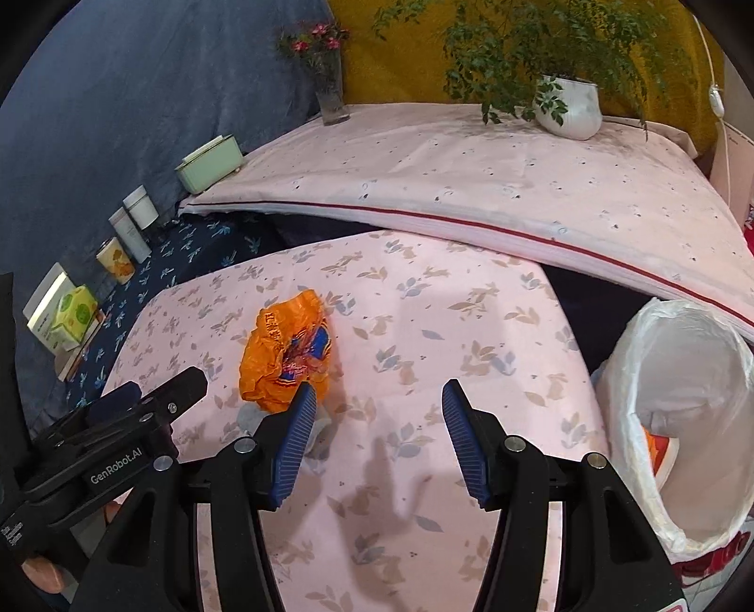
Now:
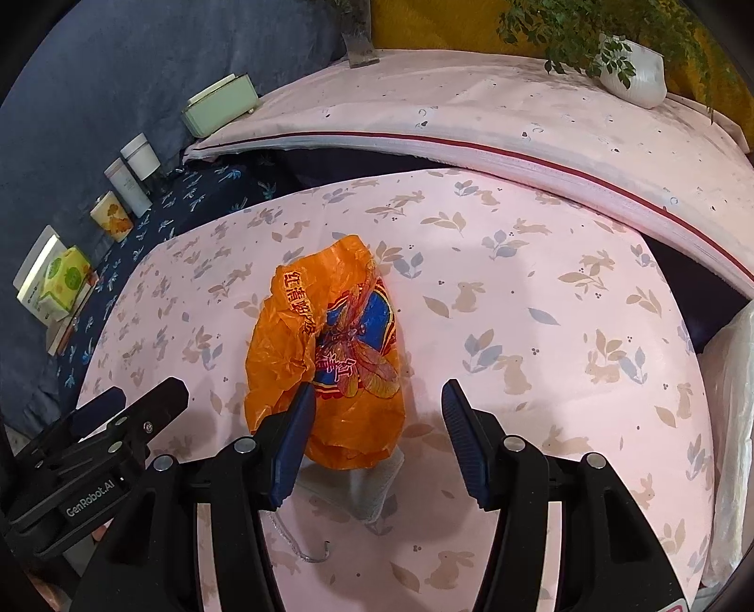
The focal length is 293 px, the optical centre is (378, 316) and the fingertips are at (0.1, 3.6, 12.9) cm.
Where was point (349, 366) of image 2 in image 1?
[302, 369]
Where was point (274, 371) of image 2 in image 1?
[257, 374]
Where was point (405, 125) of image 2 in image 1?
[352, 197]
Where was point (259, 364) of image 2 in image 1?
[248, 370]
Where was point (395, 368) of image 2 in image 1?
[327, 367]
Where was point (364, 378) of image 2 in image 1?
[310, 375]
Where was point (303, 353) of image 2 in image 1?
[275, 360]
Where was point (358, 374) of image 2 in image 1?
[307, 373]
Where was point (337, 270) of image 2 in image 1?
[299, 313]
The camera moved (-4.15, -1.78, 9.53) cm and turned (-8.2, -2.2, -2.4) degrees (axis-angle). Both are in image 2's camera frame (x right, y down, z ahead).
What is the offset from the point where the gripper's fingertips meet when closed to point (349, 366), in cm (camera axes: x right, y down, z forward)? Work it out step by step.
Same point in image 1: (302, 369)
Lens distortion: small
With the camera's turn undone = (302, 369) rotated by (8.2, 2.2, 2.4) degrees = (314, 323)
Disparity in y = 323 - 366 = -43 px
Pixels from centre = 323 - 316 = 7 px
Depth = (focal length * move down - pixels from centre * move ahead) / disparity = (293 * (-1.78) - 7 * 9.53) / (-43) = (-521.54 - 66.71) / (-43) = -588.25 / (-43) = 13.7 cm
Right of the camera = (x - centre x) * depth / focal length = (349 - 378) * 13.7 / 293 = -1.4 cm
Down from the camera = (y - centre y) * depth / focal length = (366 - 316) * 13.7 / 293 = 2.3 cm
From the fingertips = (right, down, depth) - fingertips = (-1.4, 2.3, 13.7) - (0.1, 3.6, 12.9) = (-1.5, -1.3, 0.8) cm
If I closed now, would that point be between the fingertips? maybe
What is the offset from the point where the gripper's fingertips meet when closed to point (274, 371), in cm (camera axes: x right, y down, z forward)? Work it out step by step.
Same point in image 1: (257, 374)
Lens distortion: small
With the camera's turn undone = (257, 374) rotated by (8.2, 2.2, 2.4) degrees = (270, 326)
Disparity in y = 326 - 371 = -45 px
Pixels from centre = 326 - 316 = 10 px
Depth = (focal length * move down - pixels from centre * move ahead) / disparity = (293 * (-1.78) - 10 * 9.53) / (-45) = (-521.54 - 95.3) / (-45) = -616.84 / (-45) = 13.7 cm
Right of the camera ~ -5.2 cm
Down from the camera ~ 2.7 cm
From the fingertips = (right, down, depth) - fingertips = (-5.2, 2.7, 13.7) - (0.1, 3.6, 12.9) = (-5.3, -0.9, 0.8) cm
If I closed now, would that point be between the fingertips? no
